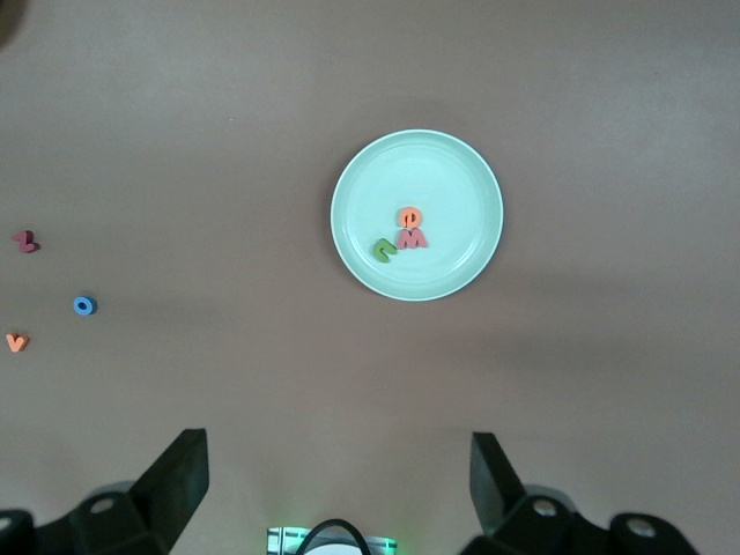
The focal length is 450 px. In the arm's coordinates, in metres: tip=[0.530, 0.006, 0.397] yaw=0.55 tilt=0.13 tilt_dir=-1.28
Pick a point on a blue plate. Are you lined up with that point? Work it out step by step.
Blue plate: pixel (424, 170)
Going straight down, the gripper lands at: (371, 249)
Offset right in the image ≈ 0.064 m
Offset up in the image ≈ 0.092 m
Image right, in the arm's axes = (cos(yaw), sin(yaw)) = (cos(0.55), sin(0.55)) = (0.853, 0.523)
Image up, in the arm's axes = (-sin(yaw), cos(yaw)) = (-0.523, 0.853)
Move = offset right · image right + offset up · image up = 0.064 · (0.853, 0.523) + 0.092 · (-0.523, 0.853) = (0.006, 0.112) m
New position = tip + move = (0.530, 0.006) + (0.006, 0.112) = (0.536, 0.118) m
Distance to move = √(0.006² + 0.112²) = 0.112 m
Lined up (within 0.02 m)? 0.112 ≥ 0.02, so no
